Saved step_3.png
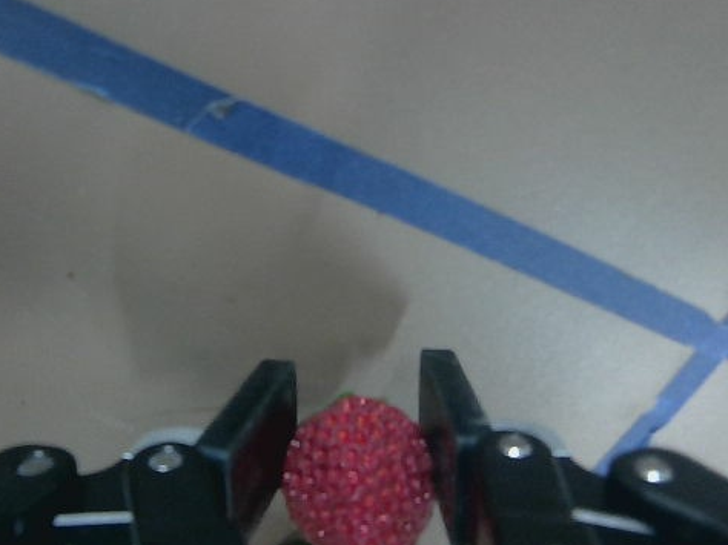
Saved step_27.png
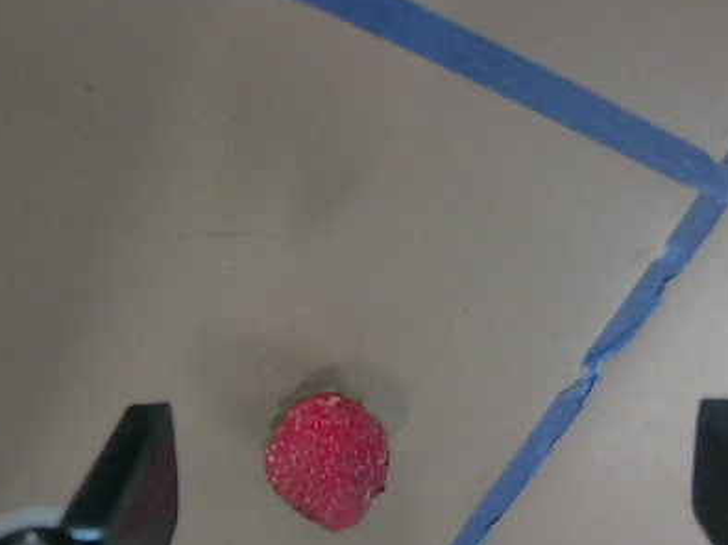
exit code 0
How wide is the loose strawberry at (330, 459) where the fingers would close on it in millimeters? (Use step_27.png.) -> 32 mm
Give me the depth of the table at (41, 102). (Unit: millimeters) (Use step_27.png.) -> 181 mm
